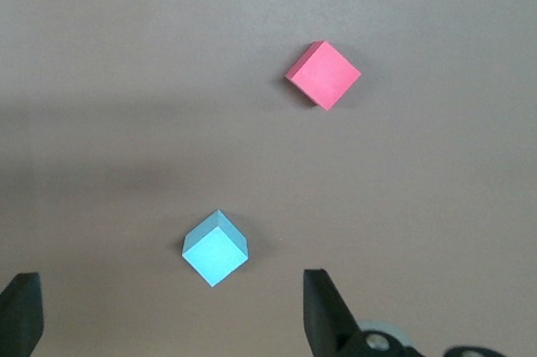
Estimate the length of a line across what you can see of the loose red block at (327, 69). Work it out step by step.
Physical span ≈ 6.2 cm
Edge pixels: (305, 94), (341, 54)
Apparent span = √((341 - 305)² + (94 - 54)²) = 54 px
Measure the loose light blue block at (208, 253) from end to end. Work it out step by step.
Physical span ≈ 7.8 cm
Edge pixels: (193, 267), (237, 229)
Apparent span = √((237 - 193)² + (267 - 229)²) = 58 px
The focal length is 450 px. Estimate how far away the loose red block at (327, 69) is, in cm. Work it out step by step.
Depth = focal length · physical span / apparent span = 450 · 6.2 / 54 = 51.7 cm
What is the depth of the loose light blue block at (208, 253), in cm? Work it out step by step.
Depth = focal length · physical span / apparent span = 450 · 7.8 / 58 = 60.5 cm
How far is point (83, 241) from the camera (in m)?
0.627
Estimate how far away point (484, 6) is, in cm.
56.0
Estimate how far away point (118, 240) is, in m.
0.624
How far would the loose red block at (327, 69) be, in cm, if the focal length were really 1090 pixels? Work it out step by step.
Depth = focal length · physical span / apparent span = 1090 · 6.2 / 54 = 125.1 cm
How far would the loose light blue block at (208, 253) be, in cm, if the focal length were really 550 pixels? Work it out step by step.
Depth = focal length · physical span / apparent span = 550 · 7.8 / 58 = 74.0 cm
